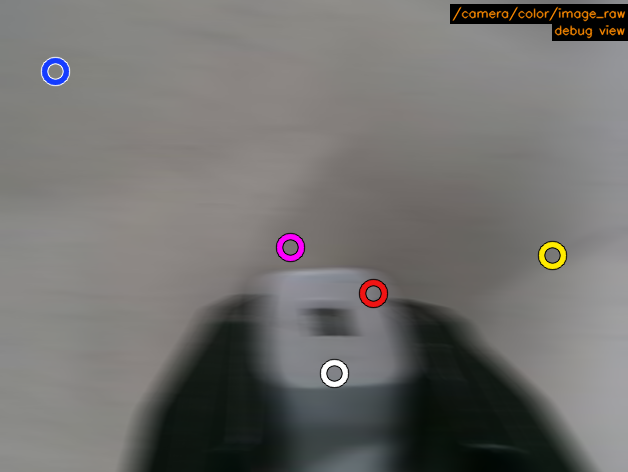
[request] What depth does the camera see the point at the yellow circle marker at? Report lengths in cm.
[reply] Around 10.2 cm
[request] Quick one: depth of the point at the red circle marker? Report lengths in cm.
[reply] Around 8.9 cm
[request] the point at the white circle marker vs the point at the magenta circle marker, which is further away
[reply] The point at the magenta circle marker
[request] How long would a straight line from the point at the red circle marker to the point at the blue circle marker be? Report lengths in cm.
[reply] Around 6.6 cm
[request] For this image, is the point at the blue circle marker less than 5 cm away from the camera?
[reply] No
